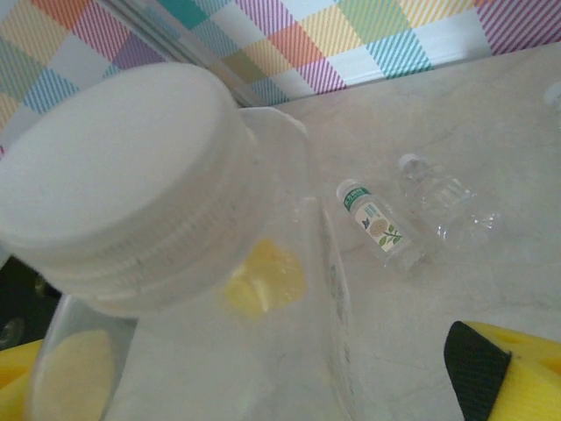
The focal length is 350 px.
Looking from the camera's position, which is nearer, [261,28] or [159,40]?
[261,28]

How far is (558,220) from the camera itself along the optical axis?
346 millimetres

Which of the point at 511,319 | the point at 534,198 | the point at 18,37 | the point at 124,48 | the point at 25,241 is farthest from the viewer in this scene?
the point at 124,48

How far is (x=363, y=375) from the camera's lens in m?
0.407

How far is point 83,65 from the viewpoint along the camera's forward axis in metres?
0.699

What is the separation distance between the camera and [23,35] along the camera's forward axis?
0.632 metres

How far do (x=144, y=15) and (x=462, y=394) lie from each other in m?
0.872

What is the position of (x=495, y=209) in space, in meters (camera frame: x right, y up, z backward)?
(0.252, 0.003, -0.392)

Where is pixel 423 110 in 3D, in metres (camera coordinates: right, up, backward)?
(0.228, 0.156, -0.529)

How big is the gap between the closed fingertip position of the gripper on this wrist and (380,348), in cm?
36.2

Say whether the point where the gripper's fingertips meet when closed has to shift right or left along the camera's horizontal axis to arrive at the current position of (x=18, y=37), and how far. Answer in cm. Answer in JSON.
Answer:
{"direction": "left", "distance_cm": 47.5}

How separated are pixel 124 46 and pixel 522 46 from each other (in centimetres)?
73.6

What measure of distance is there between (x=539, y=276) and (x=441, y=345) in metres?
0.118

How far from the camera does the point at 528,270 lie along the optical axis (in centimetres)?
34.4

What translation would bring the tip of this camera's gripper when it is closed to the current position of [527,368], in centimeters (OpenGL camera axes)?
(4.6, 0.5, 2.8)

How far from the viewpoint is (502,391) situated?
72 mm

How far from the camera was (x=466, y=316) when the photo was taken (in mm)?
362

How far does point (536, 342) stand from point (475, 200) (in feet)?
1.266

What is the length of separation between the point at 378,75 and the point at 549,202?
0.377 meters

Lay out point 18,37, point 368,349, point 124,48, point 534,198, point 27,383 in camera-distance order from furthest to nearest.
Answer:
point 124,48 > point 18,37 > point 368,349 > point 534,198 > point 27,383

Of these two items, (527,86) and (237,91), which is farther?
(237,91)

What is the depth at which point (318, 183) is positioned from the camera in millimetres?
615

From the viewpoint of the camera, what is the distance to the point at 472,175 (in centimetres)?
42.9

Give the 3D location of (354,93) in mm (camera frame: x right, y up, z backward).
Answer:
(152, 230, -667)

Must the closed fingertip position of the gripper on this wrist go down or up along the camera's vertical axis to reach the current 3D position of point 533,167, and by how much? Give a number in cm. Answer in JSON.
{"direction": "up", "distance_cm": 8.4}

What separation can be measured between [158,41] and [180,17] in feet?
0.319

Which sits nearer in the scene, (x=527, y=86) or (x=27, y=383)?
(x=27, y=383)
